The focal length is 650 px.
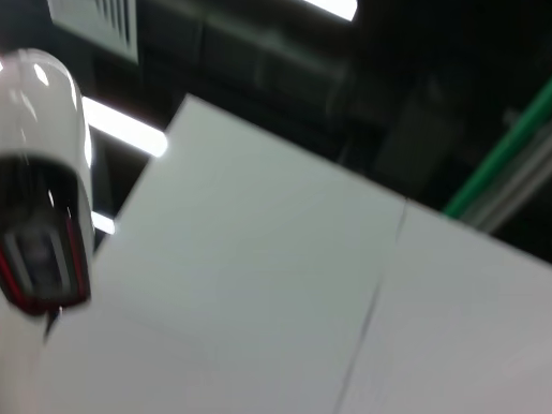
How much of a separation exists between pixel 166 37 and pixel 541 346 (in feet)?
8.352

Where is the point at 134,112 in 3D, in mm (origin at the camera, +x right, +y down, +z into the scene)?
(-812, -544, 3723)

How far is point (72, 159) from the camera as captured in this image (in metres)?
0.311

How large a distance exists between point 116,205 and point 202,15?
192.0cm

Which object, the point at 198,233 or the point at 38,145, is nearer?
the point at 38,145

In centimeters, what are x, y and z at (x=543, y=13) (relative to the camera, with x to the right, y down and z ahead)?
(100.5, -72.6, 249.7)

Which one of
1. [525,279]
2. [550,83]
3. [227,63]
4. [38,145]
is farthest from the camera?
[227,63]

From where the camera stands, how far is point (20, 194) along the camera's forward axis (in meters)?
0.291

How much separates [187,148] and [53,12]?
8.370 feet

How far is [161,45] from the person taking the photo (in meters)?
3.177

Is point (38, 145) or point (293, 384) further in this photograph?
point (293, 384)

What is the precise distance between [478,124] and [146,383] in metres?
2.396

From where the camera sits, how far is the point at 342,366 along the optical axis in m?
0.906

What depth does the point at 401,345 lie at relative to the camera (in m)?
0.936

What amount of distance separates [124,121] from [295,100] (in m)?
1.146

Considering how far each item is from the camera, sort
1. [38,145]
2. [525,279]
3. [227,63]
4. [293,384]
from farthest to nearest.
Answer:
[227,63], [525,279], [293,384], [38,145]

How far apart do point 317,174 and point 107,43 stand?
8.232ft

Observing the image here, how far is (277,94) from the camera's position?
10.446ft

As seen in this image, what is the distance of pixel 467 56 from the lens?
271.1cm

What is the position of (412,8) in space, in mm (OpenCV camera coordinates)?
(546, -798, 2652)

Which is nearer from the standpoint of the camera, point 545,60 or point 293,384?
point 293,384

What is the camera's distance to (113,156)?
4.047 meters

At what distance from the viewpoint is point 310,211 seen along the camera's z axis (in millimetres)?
999
